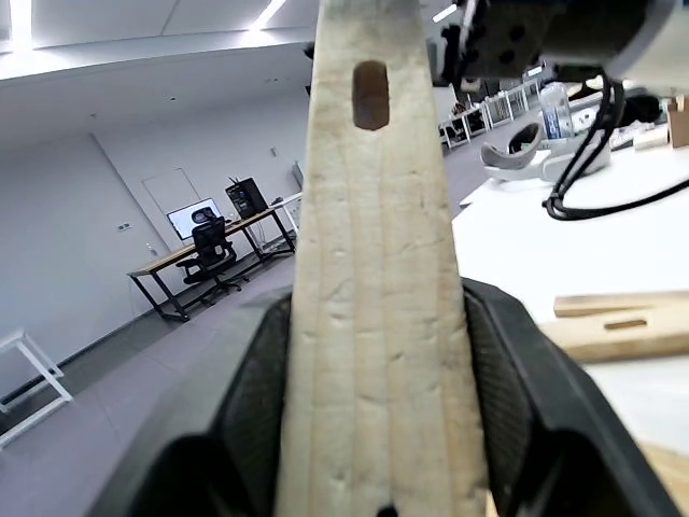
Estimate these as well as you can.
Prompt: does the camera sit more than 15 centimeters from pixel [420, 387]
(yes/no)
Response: no

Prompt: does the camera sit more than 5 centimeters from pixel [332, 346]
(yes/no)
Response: yes

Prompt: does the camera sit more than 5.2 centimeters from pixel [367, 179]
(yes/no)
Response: yes

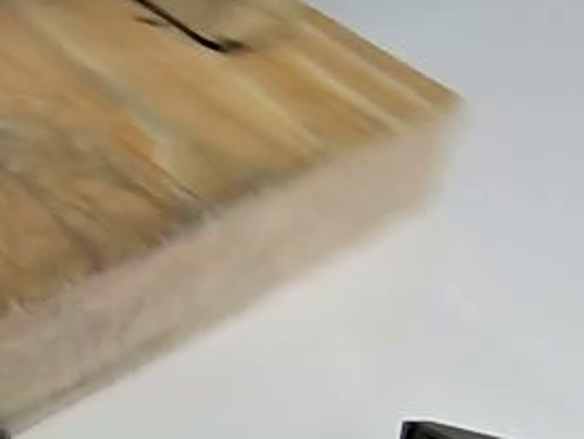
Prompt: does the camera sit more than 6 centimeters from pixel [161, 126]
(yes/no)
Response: yes

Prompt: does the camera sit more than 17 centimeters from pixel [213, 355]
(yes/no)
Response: no

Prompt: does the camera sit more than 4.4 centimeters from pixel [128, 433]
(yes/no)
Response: yes

